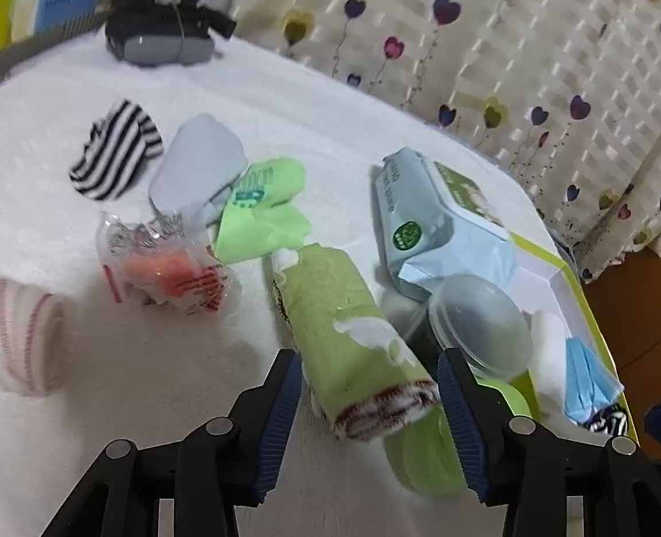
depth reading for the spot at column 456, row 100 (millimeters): 640
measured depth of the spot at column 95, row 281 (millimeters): 162
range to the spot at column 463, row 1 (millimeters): 514
